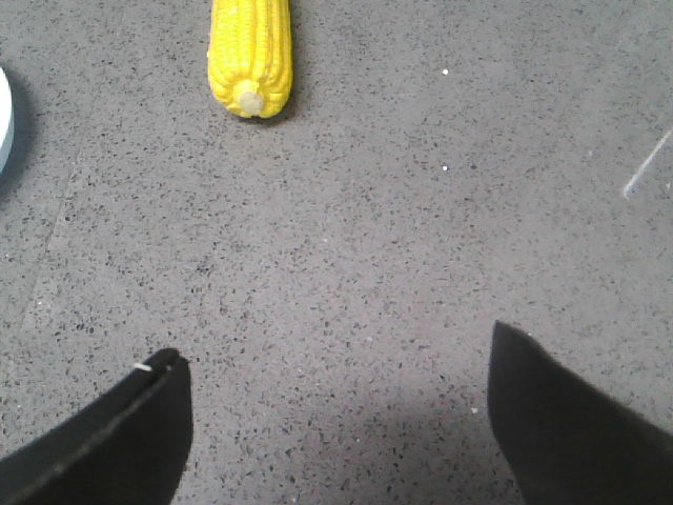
The in-plane displacement between the gripper axis and the corn amounts to 5.2cm to the left and 7.6cm up.
Along where the gripper points, the separation between its tips and the corn is 22.3cm.
